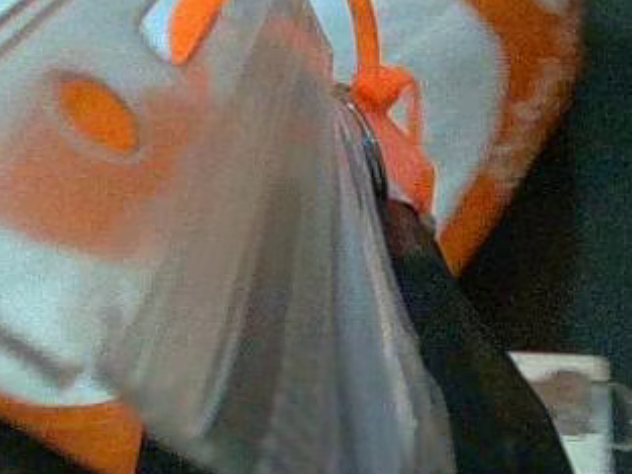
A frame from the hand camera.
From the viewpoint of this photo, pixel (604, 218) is 0.36 metres away.
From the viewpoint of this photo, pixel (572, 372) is 0.31 metres away.
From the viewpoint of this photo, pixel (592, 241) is 0.35 metres away.
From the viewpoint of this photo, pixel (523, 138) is 0.32 metres away.
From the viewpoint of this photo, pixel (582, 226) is 0.36 metres away.
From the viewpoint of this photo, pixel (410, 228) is 0.08 metres away.
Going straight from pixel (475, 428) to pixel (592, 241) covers 0.31 metres.
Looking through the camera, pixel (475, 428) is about 0.07 metres away.
